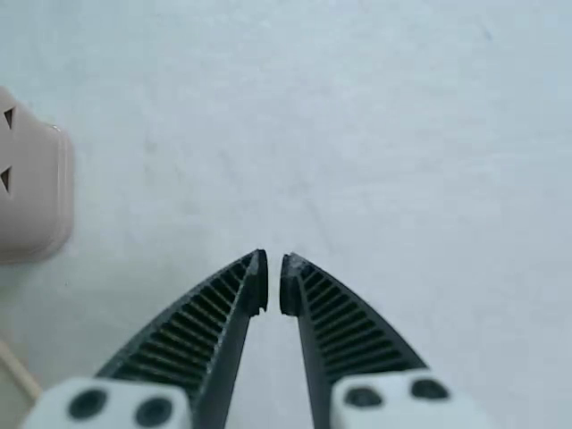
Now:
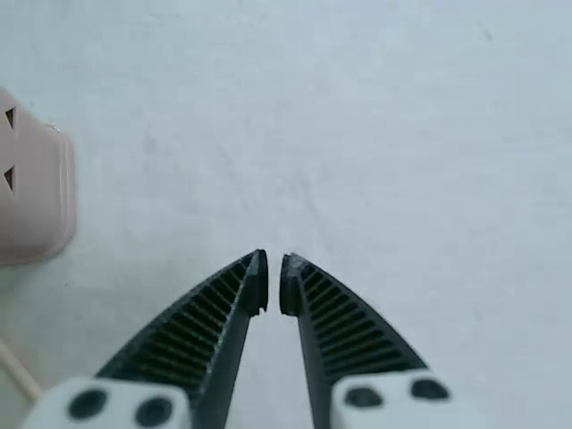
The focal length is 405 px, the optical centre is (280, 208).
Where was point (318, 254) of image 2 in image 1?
[318, 253]
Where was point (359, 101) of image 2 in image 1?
[358, 101]
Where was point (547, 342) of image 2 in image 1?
[545, 343]
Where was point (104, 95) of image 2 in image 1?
[102, 94]
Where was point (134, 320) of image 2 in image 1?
[133, 320]
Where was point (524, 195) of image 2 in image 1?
[522, 195]
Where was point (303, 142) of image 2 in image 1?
[302, 142]
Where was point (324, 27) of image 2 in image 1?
[324, 26]
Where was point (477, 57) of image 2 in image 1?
[476, 57]
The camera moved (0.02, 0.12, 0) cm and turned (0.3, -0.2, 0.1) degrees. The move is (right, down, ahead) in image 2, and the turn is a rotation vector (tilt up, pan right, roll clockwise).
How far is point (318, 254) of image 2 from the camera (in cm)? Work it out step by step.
Match in image 1: (318, 253)
Lens distortion: small
With the camera's turn undone = (318, 253) rotated by (-0.3, 0.2, -0.1) degrees = (320, 255)
Parallax in x = 320 - 318 = 2 px, too small to triangulate
Depth ≈ 19.9 cm
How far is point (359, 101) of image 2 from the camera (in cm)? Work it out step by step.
Match in image 1: (358, 101)
Lens distortion: small
With the camera's turn undone = (358, 101) rotated by (-0.3, 0.2, -0.1) degrees = (359, 103)
Parallax in y = 103 - 101 = 2 px, too small to triangulate
Depth ≈ 22.1 cm
